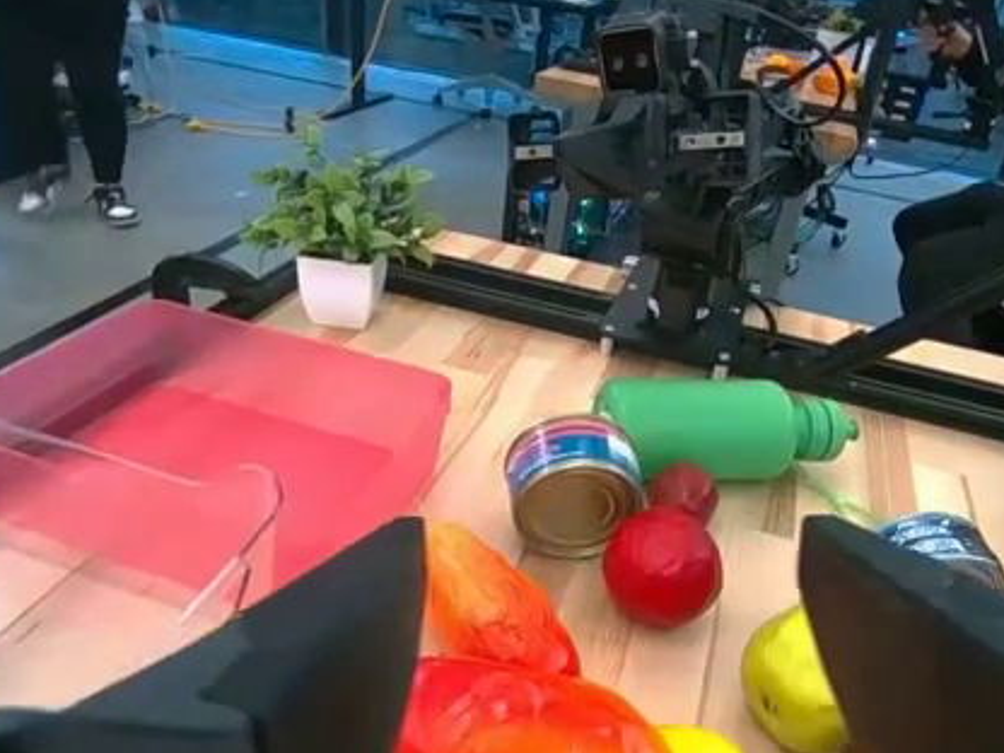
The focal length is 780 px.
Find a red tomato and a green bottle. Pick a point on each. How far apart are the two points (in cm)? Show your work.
Red tomato: at (662, 573), depth ≈ 42.2 cm
Green bottle: at (737, 428), depth ≈ 54.0 cm
Difference across the image ≈ 10.2 cm
Depth difference = 54.0 − 42.2 = 11.8 cm
Distance = √(difference across the image² + depth difference²) = √(10.2² + 11.8²) = 15.6 cm
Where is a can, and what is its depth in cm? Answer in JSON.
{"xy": [573, 464], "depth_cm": 45.2}
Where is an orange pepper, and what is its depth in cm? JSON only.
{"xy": [491, 619], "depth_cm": 37.9}
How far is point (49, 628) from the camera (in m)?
0.40
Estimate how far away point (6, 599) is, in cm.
41.4
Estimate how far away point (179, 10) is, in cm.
492.6
